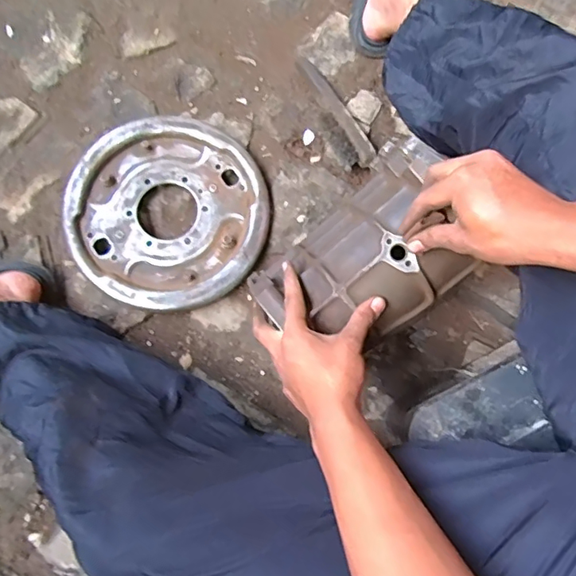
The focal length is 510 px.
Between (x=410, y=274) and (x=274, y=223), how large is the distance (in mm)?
322

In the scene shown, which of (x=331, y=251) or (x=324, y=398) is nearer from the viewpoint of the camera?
(x=324, y=398)

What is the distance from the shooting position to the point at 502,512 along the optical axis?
403mm

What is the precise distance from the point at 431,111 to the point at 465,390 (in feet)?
1.26

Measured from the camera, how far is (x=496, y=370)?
1.732 ft

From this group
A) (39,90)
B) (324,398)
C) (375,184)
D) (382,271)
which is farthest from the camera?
(39,90)

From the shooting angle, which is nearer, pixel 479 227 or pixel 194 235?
pixel 479 227

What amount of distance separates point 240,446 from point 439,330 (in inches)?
15.29

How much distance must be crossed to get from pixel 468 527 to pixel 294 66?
2.425 ft

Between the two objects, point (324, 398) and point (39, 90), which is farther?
point (39, 90)

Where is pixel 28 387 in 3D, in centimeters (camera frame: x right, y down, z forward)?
(-29.2, 11.2, 57.5)

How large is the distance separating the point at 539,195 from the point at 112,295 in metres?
0.57

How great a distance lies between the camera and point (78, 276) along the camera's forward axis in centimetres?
77.5

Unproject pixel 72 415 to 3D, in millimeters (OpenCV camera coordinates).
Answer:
(-220, 130, 520)

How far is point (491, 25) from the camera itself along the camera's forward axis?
2.024ft

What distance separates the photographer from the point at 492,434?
0.52 m

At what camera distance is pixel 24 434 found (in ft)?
1.79

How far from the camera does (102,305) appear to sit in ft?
2.49

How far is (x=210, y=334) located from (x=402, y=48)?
502mm

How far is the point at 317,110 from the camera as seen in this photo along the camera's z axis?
0.84m

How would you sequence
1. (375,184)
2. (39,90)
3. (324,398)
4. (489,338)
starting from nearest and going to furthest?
(324,398), (375,184), (489,338), (39,90)

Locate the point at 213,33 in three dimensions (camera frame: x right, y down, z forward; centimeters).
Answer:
(-12.8, -43.9, 88.2)

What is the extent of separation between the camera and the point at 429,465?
447 mm
